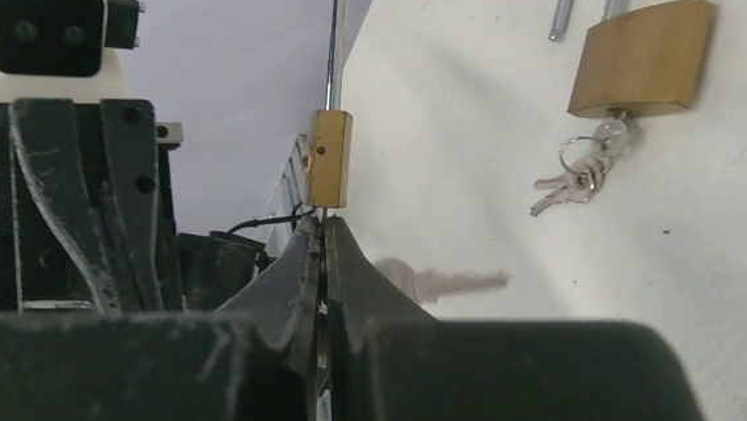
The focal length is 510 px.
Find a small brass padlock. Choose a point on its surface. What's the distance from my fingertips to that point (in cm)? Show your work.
Where the fingertips would meet: at (324, 226), depth: about 14.9 cm
Small brass padlock: at (640, 64), depth: about 21.3 cm
Ahead = object depth - fingertip depth = 21.3 - 14.9 = 6.4 cm
Right of the fingertips: about 13.2 cm
Down from the fingertips: about -6.0 cm
Total distance = sqrt(ahead^2 + right^2 + down^2) = sqrt(6.4^2 + 13.2^2 + (-6.0)^2) = 15.8 cm
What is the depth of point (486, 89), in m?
0.34
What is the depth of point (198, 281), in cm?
45.2
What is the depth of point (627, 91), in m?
0.21
